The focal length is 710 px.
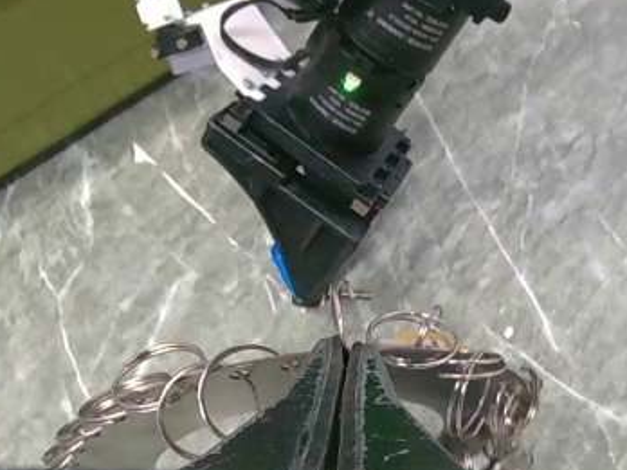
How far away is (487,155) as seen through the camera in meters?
0.514

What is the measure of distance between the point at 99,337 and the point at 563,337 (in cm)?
29.7

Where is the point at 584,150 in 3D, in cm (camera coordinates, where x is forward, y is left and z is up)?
(50.9, -20.1, 6.3)

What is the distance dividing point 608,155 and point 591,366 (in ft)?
0.554

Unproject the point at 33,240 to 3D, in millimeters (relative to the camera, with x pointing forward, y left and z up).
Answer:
(506, 193, -4)

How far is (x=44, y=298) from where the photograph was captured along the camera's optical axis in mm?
482

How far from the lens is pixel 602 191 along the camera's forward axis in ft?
1.605

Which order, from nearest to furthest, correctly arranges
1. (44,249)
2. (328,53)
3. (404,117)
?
(328,53) < (44,249) < (404,117)

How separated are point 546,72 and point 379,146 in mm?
242

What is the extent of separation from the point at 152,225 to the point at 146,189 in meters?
0.032

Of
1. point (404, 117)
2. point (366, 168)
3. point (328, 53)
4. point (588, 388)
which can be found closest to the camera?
point (328, 53)

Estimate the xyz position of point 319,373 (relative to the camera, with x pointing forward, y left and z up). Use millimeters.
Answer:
(119, -1, -24)

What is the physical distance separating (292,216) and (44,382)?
0.194 meters

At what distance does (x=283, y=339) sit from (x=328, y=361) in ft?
1.077

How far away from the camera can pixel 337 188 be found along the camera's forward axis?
37.4 cm

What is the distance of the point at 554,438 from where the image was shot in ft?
1.319

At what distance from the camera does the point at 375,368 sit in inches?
4.79

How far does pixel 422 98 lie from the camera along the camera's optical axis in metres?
0.547

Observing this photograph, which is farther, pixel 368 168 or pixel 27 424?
pixel 27 424

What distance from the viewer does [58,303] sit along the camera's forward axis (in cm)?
47.9

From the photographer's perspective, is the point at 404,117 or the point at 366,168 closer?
the point at 366,168

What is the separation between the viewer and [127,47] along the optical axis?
51.0 cm
